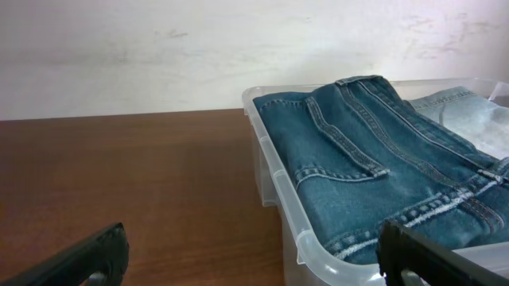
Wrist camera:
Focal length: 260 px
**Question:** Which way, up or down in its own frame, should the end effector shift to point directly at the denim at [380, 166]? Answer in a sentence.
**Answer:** To aim directly at the denim at [380, 166], the end effector must shift, in its own frame, down.

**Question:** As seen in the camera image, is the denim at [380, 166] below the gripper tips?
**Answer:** No.

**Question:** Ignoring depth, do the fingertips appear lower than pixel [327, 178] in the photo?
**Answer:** Yes.

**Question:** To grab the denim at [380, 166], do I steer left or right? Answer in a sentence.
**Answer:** With the gripper as reference, the denim at [380, 166] sits to the right.

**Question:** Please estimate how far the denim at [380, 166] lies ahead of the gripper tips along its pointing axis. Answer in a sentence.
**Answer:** Moving straight along its axis, the tool tip reaches the level of the denim at [380, 166] after 0.113 meters.

